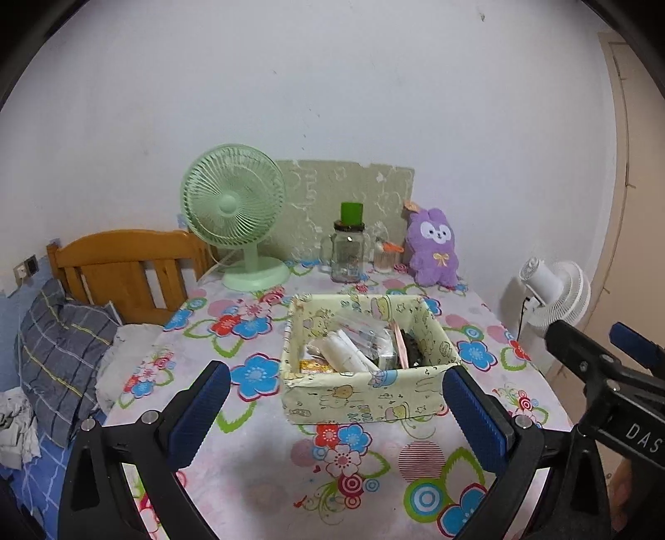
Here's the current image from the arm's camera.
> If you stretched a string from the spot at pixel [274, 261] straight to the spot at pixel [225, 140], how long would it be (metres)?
0.371 meters
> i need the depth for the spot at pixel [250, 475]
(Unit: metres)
0.215 meters
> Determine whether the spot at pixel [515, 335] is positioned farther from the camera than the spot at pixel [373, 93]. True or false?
true
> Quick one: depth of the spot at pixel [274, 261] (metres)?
0.668 meters
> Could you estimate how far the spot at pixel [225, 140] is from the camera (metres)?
0.557 meters
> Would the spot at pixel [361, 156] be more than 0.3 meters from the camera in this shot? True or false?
true
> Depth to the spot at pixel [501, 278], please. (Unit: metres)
0.796 meters
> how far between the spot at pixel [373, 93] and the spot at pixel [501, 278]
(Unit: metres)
0.746 meters
